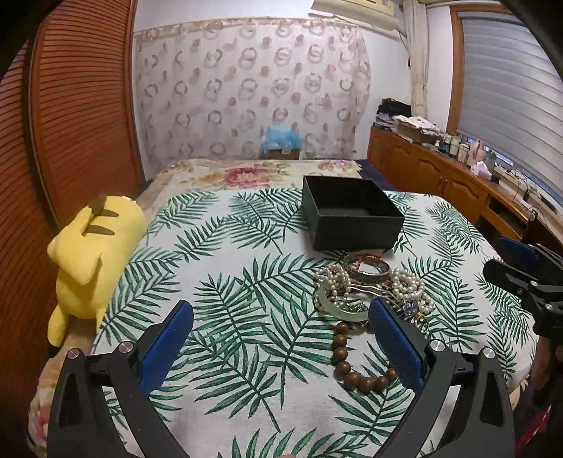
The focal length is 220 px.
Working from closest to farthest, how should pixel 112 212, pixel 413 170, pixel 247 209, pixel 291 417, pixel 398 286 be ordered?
1. pixel 291 417
2. pixel 398 286
3. pixel 247 209
4. pixel 112 212
5. pixel 413 170

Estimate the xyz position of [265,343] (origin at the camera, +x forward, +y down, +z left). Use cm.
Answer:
(18.6, 9.7, 1.5)

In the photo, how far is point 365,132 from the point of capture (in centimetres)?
203.5

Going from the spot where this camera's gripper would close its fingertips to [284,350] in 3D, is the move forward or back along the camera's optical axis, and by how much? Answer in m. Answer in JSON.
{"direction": "forward", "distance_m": 0.051}

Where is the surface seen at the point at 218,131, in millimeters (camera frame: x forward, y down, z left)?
(1840, -1047, 607)

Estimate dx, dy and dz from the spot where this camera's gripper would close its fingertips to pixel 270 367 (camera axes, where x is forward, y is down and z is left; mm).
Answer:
(37, 77, 10)

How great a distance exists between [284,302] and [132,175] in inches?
47.44

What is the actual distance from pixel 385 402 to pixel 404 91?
2672 mm

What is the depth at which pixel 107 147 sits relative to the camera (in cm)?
69.8

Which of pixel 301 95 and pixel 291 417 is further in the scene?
pixel 301 95

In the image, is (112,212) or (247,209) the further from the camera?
(112,212)

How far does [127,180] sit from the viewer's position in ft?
3.007

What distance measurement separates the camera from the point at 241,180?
115.3 cm

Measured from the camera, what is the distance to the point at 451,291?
0.746ft

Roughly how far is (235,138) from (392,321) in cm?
215.6

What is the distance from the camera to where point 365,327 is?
199mm

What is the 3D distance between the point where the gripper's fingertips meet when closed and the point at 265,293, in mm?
107

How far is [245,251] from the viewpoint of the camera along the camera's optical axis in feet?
0.941

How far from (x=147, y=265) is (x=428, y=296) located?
0.375 metres

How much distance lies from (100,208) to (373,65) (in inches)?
98.76

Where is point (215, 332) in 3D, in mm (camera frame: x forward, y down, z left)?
(191, 91, 64)

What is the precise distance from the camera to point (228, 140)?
1913mm

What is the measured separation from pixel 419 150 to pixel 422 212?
1456mm

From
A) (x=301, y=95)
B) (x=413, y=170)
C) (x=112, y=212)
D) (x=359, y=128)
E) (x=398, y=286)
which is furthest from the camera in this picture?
(x=359, y=128)

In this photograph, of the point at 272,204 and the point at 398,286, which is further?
the point at 272,204

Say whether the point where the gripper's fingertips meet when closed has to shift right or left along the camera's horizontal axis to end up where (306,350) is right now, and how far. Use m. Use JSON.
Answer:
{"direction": "right", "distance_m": 0.024}

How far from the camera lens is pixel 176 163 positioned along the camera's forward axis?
1261 mm
